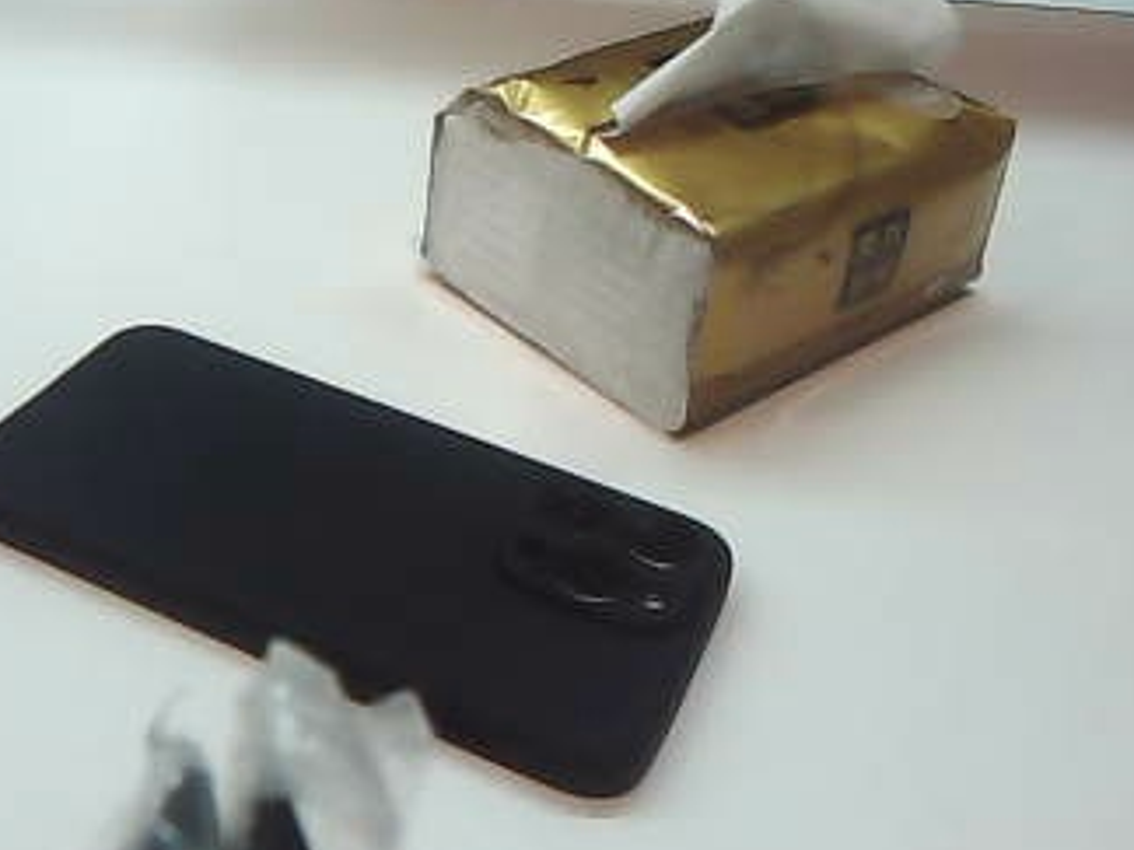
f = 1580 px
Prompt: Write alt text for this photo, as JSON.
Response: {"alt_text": "A dark smartphone lying face down on a white surface near a gold pack with a white sheet sticking out, with blurry gripper tips at the bottom."}

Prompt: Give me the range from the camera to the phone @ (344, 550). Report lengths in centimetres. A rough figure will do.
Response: 33 cm

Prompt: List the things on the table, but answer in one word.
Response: Phone-and-tissues

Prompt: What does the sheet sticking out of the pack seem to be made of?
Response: It seems to be made of soft, thin tissue paper.

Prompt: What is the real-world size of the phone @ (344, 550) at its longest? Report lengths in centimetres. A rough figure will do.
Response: 16 cm

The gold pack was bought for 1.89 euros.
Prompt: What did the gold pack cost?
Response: 1.89 euros

